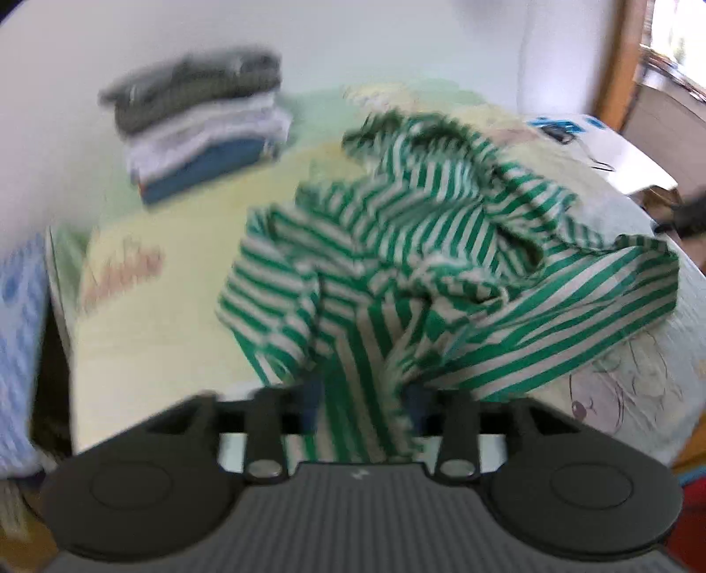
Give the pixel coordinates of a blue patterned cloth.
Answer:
(22,331)

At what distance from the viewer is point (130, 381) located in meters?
0.23

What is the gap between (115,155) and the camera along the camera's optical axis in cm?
47.0

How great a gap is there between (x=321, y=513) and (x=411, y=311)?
0.622 ft

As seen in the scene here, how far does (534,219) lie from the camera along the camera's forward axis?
30.1cm

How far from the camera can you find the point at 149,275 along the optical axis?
12.10 inches

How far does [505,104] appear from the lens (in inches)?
31.43

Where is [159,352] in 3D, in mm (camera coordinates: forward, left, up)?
(250, 181, -54)

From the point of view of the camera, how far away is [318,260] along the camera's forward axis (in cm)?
26.9

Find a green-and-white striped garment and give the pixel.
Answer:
(441, 265)

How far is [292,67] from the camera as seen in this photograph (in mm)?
540

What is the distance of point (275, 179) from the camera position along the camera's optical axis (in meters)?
0.41

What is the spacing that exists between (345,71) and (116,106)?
47.6 cm

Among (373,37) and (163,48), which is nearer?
(163,48)

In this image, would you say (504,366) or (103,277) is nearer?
(504,366)

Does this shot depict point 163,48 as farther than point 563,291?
Yes

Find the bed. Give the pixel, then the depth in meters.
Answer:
(155,331), 0.264 meters

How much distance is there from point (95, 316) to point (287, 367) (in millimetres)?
249

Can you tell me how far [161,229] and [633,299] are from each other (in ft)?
1.81

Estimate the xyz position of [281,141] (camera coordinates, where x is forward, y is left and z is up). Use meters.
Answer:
(0.432, 0.119, 0.218)
